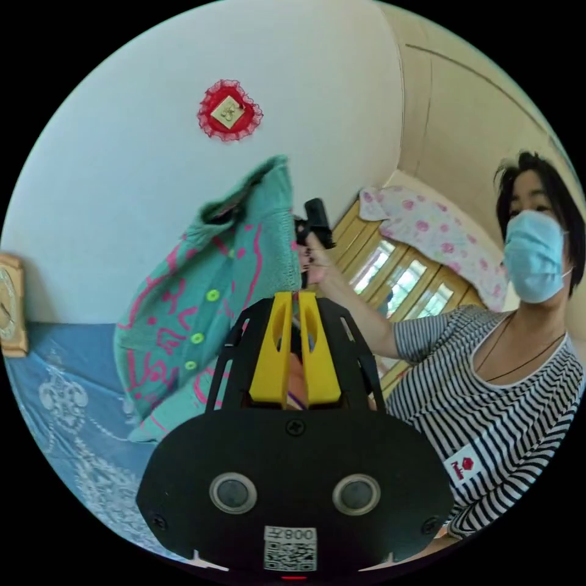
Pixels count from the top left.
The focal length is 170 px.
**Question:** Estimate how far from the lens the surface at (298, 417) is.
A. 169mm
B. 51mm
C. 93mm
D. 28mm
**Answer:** B.

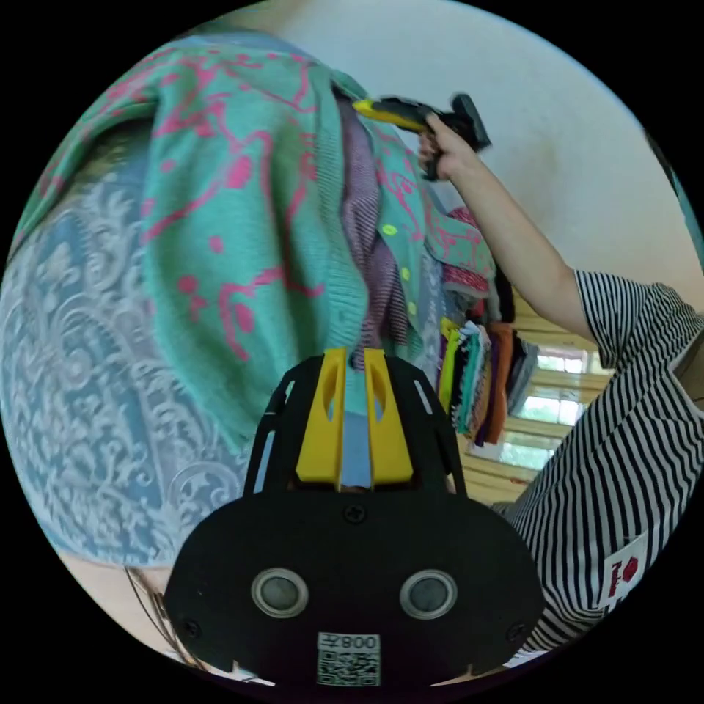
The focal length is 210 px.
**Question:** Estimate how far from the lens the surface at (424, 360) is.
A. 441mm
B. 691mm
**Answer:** B.

